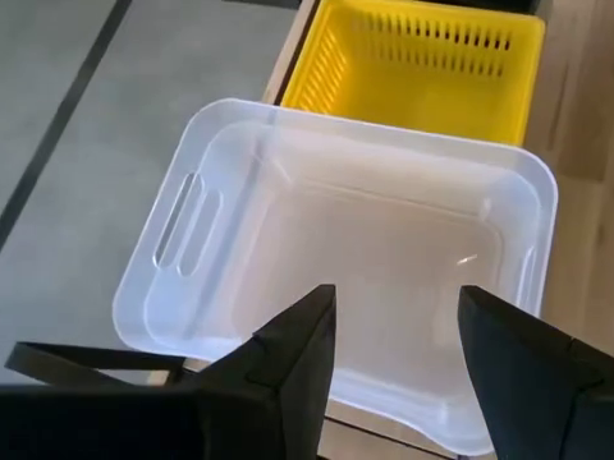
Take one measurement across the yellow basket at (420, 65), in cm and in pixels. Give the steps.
Actual size ≈ 15.6 cm
Opposite edges: (303, 47), (532, 82)
Size in pixels = √((532 - 303)² + (82 - 47)²) = 232 px
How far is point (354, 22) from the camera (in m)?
0.314
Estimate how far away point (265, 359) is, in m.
0.066
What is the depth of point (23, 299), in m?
1.382
